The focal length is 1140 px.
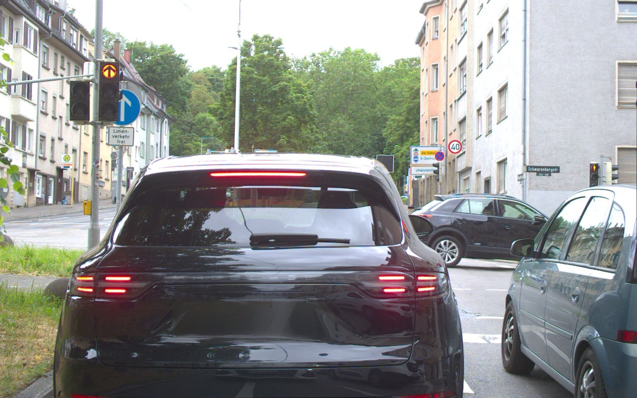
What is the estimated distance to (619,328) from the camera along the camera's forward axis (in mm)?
6400

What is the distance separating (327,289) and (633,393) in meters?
2.25

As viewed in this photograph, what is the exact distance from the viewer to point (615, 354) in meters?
6.31

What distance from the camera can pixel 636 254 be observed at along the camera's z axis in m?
6.42

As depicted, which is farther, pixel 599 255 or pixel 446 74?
pixel 446 74

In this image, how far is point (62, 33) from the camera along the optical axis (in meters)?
73.5

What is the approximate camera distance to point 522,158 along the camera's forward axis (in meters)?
39.4

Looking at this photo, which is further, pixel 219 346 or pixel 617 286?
pixel 617 286

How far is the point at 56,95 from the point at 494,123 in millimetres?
38223

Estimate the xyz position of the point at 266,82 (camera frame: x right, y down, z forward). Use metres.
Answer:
(-2.65, -6.02, 60.98)

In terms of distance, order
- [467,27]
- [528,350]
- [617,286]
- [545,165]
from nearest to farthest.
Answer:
[617,286] < [528,350] < [545,165] < [467,27]

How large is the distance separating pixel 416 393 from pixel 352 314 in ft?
1.51

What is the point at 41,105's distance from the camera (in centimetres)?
6916

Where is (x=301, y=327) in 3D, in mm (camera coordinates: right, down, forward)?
(-63, 564, 4863)

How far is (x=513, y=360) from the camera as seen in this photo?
9.45 metres

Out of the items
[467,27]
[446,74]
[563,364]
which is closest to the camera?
[563,364]

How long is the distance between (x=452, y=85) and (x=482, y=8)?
13.9m

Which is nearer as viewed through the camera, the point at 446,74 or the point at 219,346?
the point at 219,346

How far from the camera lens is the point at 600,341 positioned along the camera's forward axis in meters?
6.56

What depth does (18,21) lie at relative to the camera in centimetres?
6602

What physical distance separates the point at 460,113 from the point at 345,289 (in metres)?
55.1

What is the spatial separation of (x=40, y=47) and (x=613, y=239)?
65726 millimetres

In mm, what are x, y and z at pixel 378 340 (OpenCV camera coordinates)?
(268, 622, 4897)
